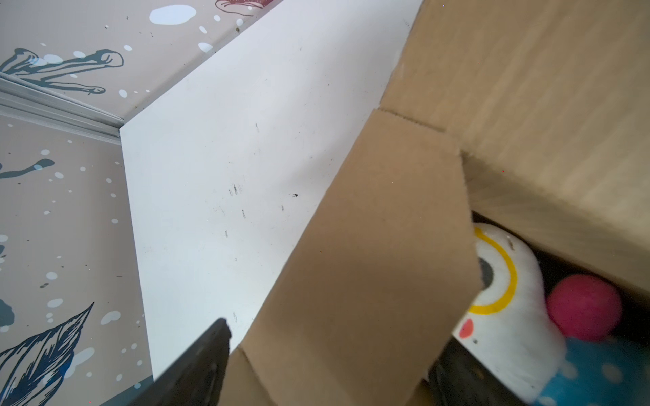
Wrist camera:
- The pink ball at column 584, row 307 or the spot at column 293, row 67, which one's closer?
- the pink ball at column 584, row 307
